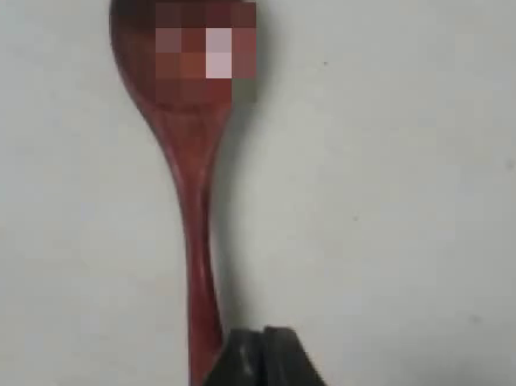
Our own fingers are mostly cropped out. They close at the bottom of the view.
To line the tool tip up with the spoon, do you move up or down in the image?

up

How much farther forward along the gripper's axis is the spoon than the fingertips? Roughly is fine.

about 3 inches

Q: lateral offset of the spoon from the end effector's fingertips. Roughly is fine.

left: 1 inch

